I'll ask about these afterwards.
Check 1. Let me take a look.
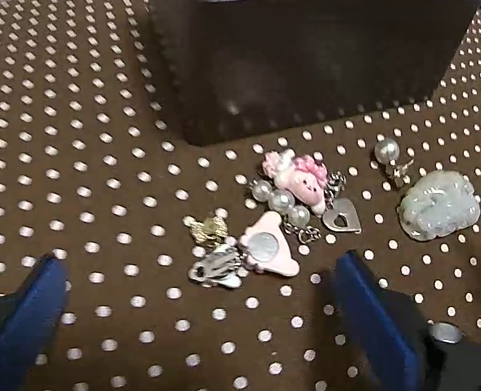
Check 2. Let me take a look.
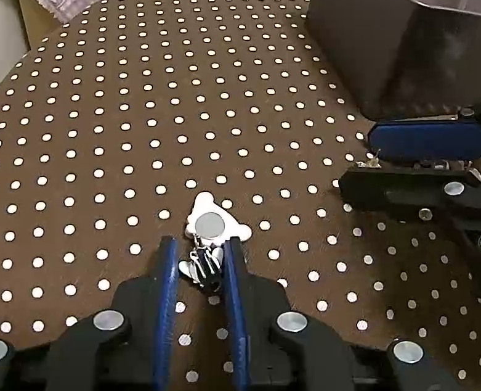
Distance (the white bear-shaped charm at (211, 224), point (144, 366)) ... 67 mm.
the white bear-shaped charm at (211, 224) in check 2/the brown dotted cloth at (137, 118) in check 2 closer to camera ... The white bear-shaped charm.
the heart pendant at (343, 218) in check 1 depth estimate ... 143 mm.
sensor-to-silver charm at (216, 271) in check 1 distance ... 124 mm.
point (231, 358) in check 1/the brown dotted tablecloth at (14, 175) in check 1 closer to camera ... Point (231, 358) in check 1.
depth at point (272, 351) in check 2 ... 76 mm.
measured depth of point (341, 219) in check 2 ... 146 mm.
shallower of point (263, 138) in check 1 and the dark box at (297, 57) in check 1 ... The dark box at (297, 57) in check 1.
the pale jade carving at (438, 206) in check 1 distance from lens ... 143 mm.
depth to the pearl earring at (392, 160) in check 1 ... 153 mm.
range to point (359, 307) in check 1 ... 95 mm.
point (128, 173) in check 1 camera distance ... 141 mm.
